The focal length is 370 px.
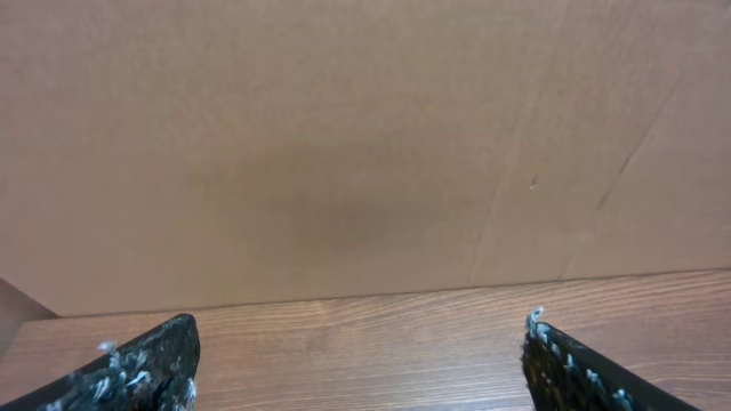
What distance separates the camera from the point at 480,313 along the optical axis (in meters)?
0.57

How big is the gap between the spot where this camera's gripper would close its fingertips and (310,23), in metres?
0.26

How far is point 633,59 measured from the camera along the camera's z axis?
12.62 inches

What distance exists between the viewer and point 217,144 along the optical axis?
36.8 centimetres

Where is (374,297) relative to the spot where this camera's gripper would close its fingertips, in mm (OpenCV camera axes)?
(12, 113, 502)

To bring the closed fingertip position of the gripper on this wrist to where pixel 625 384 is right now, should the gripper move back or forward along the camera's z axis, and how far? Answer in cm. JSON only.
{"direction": "back", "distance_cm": 3.2}

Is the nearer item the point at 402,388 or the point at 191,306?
the point at 402,388

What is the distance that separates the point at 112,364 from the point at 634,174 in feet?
1.67

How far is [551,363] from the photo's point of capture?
8.3 cm

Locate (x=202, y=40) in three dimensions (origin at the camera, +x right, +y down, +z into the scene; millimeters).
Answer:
(-130, -132, 293)

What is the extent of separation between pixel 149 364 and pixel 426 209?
39.8 centimetres

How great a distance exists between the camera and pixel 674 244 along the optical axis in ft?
1.75

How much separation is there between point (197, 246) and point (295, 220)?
0.14 metres

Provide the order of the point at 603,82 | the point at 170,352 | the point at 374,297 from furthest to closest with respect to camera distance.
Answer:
1. the point at 374,297
2. the point at 603,82
3. the point at 170,352

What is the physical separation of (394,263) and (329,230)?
0.12m

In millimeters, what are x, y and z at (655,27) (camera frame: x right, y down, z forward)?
(236, -146, 301)

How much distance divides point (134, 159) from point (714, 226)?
2.395ft

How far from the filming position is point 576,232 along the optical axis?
0.50 meters

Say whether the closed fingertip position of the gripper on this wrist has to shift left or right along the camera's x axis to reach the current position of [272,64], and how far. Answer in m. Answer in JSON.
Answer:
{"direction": "left", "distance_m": 0.078}

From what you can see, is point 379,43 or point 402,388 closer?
point 379,43

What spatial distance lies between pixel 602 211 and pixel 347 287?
36.7cm

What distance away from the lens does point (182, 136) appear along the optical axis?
1.178ft

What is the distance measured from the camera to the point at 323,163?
15.46 inches

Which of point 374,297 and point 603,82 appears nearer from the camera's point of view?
point 603,82

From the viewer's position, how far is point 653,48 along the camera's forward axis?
1.028ft

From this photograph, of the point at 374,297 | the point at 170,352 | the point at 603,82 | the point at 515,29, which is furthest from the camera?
the point at 374,297

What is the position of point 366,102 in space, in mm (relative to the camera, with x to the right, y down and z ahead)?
(-1, -95, 340)
